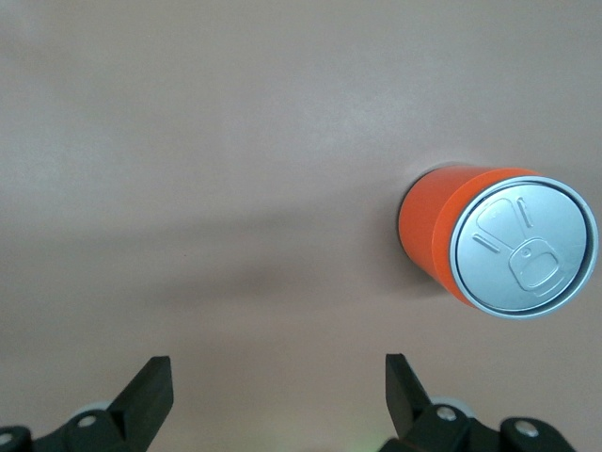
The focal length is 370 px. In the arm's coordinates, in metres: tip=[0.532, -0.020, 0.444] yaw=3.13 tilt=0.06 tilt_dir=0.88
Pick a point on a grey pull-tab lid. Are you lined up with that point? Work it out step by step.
Grey pull-tab lid: pixel (523, 249)
Spot straight below the gripper: (304, 219)
Offset right in the image: about 0.250 m
Offset up in the image: about -0.008 m
Image right, in the arm's axes = (cos(yaw), sin(yaw)) = (cos(3.13), sin(3.13)) = (-1.000, 0.012)
Image up, in the arm's axes = (-sin(yaw), cos(yaw)) = (-0.012, -1.000)
Move = offset right * image right + offset up * image up = 0.250 * (-1.000, 0.012) + (-0.008) * (-0.012, -1.000) = (-0.250, 0.011) m
New position = tip + move = (0.532, -0.020) + (-0.250, 0.011) = (0.282, -0.009) m
Distance to move = sqrt((-0.250)^2 + 0.011^2) = 0.250 m
Lined up (within 0.02 m)? 0.250 >= 0.02, so no
